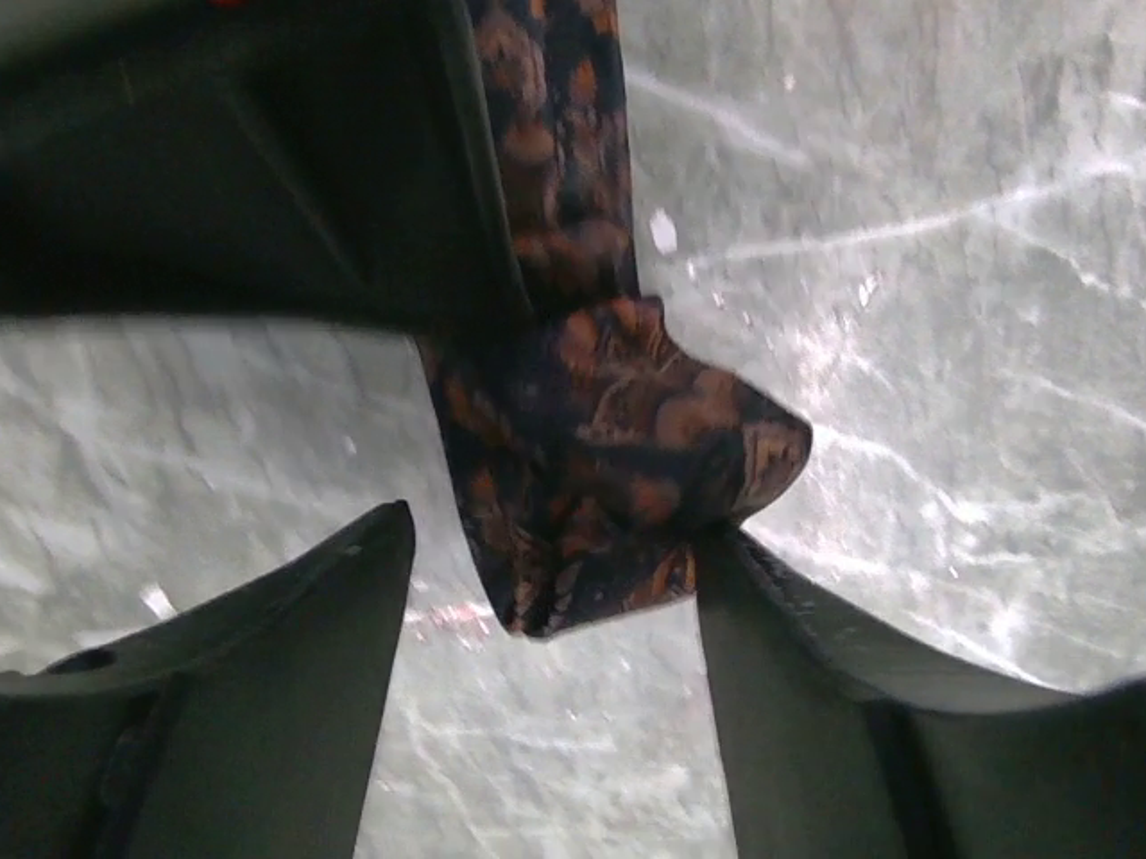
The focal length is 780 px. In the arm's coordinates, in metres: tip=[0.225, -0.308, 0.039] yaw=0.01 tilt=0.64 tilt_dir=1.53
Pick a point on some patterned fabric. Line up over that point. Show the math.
Patterned fabric: pixel (620, 448)
Where the gripper would land: (551, 524)
Error right in the image ≈ 0.010 m
Error up in the image ≈ 0.022 m
Image right, in the arm's axes = (cos(yaw), sin(yaw)) = (cos(0.01), sin(0.01)) = (1.000, 0.010)
Image up, in the arm's axes = (-sin(yaw), cos(yaw)) = (-0.010, 1.000)
Move = error right × image right + error up × image up = 0.010 × (1.000, 0.010) + 0.022 × (-0.010, 1.000) = (0.010, 0.022) m
Goal = tip + move = (0.225, -0.308) + (0.010, 0.022) = (0.235, -0.286) m
Distance to move = √(0.010² + 0.022²) = 0.024 m
Lined up before moving (within 0.02 m)? 0.024 ≥ 0.02, so no
